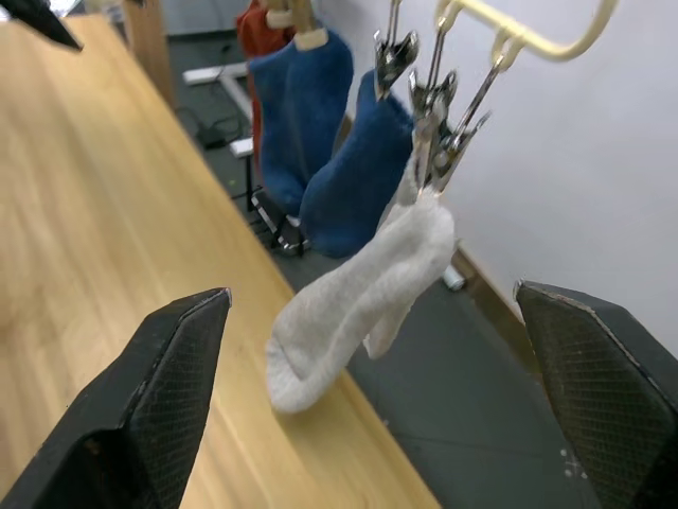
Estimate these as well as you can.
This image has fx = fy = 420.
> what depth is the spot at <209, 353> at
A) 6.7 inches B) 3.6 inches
B)
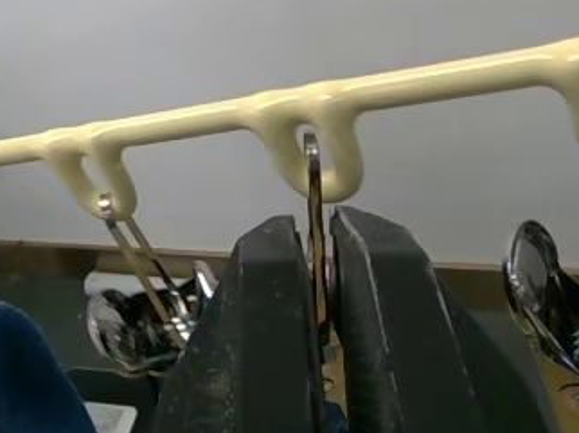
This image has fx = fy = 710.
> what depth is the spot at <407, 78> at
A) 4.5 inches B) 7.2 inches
A)
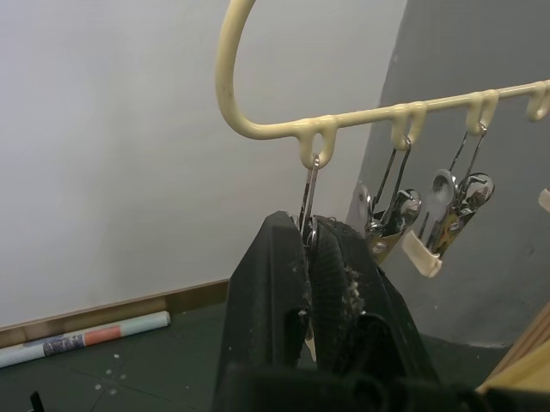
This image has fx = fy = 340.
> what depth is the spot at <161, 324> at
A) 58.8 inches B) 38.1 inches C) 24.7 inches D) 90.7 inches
B)
